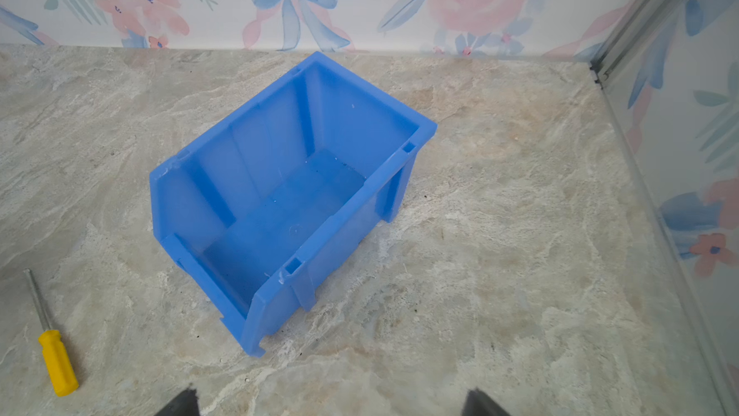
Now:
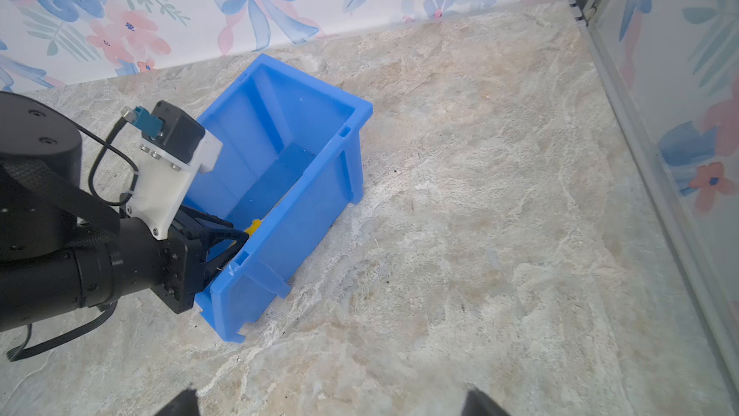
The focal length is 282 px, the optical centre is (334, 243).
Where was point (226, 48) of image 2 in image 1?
[250, 41]
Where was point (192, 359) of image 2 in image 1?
[191, 374]
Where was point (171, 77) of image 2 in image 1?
[186, 59]
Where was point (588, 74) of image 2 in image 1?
[607, 133]
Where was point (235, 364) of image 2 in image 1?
[243, 384]
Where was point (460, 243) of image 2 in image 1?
[489, 279]
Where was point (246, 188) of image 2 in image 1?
[267, 191]
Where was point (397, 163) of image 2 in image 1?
[427, 188]
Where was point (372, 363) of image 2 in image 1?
[398, 397]
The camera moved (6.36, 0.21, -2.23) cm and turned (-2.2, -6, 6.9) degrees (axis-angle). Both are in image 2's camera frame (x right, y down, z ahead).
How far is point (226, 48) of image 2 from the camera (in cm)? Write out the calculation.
In image 1: (250, 41)
Lens distortion: small, but non-square pixels can throw off triangulation
Estimated depth ≈ 52.4 cm
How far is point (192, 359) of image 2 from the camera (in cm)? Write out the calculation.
In image 1: (191, 374)
Lens distortion: small, but non-square pixels can throw off triangulation
Estimated depth ≈ 31.8 cm
